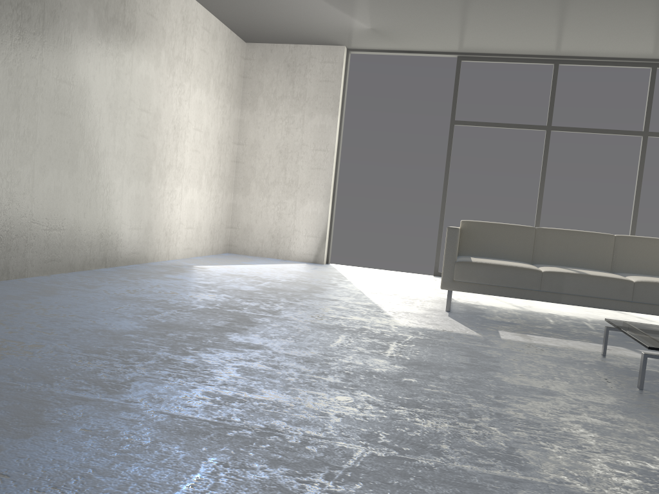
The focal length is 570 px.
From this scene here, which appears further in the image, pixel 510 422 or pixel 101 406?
pixel 510 422

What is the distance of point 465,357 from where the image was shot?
2.67 meters

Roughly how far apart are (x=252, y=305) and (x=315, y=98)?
12.2ft

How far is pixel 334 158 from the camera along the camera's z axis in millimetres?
6550

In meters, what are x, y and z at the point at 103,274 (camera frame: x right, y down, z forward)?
(-1.65, 0.20, 4.18)

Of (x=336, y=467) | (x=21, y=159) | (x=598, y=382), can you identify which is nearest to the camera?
(x=336, y=467)

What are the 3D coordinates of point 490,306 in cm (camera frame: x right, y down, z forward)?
(126, 47, 447)

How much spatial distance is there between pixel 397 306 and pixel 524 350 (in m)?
1.19

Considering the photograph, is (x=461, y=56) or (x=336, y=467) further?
(x=461, y=56)

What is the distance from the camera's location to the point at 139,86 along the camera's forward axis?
470 centimetres

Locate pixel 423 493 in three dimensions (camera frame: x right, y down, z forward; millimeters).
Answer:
(213, 560, 1295)

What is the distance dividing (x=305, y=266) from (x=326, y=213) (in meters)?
0.77

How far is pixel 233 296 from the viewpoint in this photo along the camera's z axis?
148 inches

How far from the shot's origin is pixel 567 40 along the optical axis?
556cm

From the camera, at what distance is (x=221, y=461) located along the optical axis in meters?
1.36

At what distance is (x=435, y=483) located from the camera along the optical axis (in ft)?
4.43

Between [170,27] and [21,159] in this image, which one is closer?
[21,159]

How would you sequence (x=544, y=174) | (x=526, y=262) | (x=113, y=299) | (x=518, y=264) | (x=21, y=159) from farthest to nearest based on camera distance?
(x=544, y=174) > (x=526, y=262) > (x=518, y=264) > (x=21, y=159) > (x=113, y=299)

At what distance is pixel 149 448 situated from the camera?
139 cm

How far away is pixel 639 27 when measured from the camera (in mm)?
5054

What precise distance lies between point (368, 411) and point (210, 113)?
191 inches

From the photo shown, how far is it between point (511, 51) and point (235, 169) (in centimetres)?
335

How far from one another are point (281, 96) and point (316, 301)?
352 centimetres
